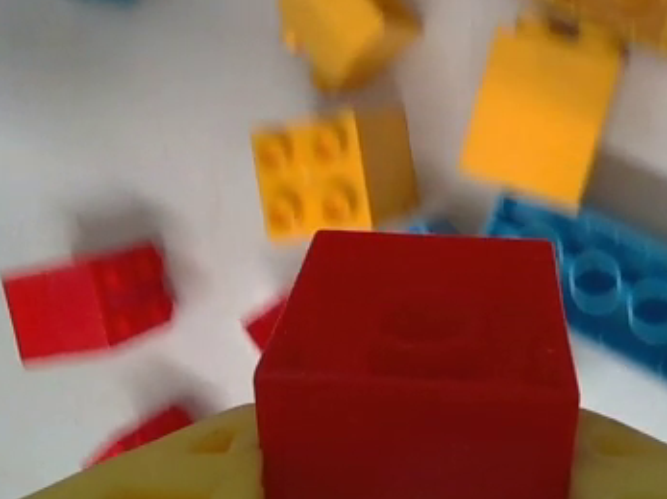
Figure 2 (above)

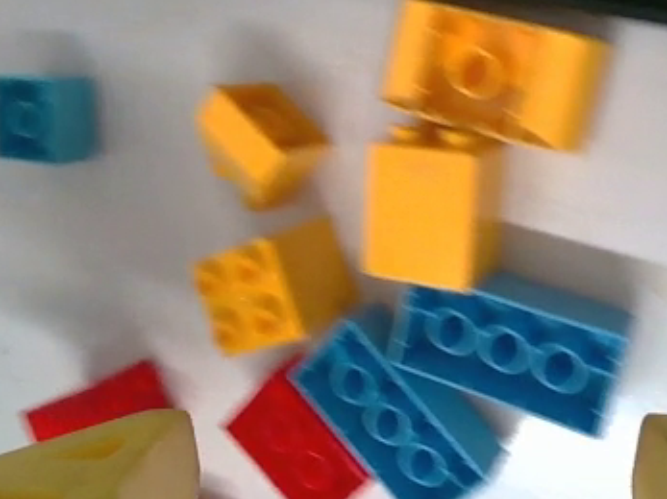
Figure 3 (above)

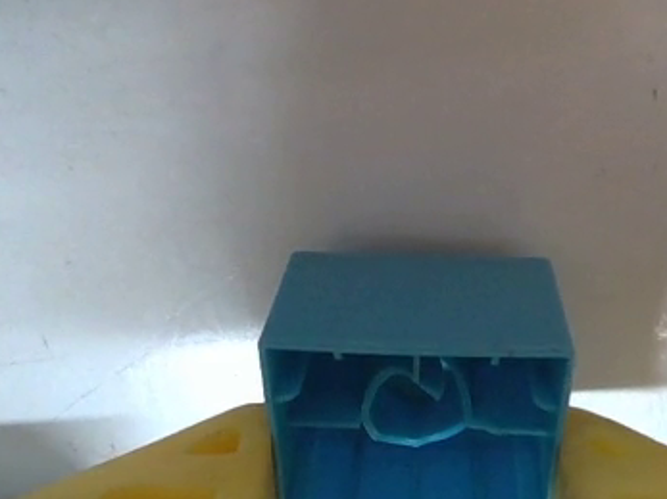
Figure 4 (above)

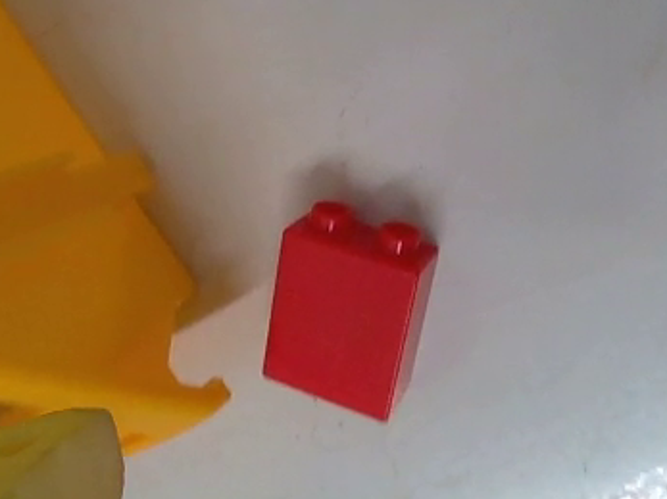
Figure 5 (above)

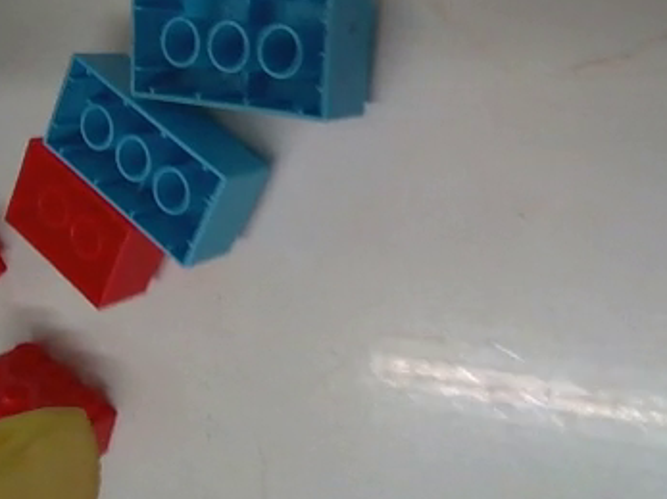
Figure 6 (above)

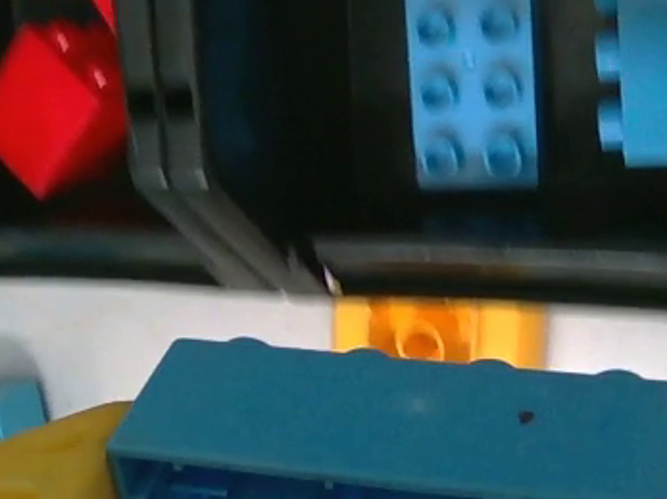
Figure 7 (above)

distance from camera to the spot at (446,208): 19cm
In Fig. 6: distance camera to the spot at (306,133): 21cm
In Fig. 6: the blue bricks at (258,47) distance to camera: 19cm
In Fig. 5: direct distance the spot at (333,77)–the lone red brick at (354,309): 5cm
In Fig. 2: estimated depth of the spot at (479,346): 8cm
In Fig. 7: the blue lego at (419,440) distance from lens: 8cm
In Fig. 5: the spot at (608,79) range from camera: 14cm
